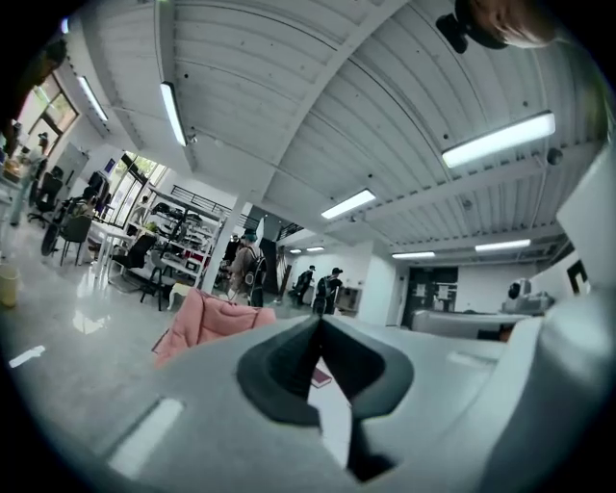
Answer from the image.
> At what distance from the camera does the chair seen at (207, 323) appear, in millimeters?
724
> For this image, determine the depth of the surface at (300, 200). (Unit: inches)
129.4
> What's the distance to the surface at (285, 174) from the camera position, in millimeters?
2325
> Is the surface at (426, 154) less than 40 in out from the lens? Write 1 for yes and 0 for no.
0
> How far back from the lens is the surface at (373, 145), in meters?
1.513
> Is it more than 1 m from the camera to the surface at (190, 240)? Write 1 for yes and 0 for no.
1
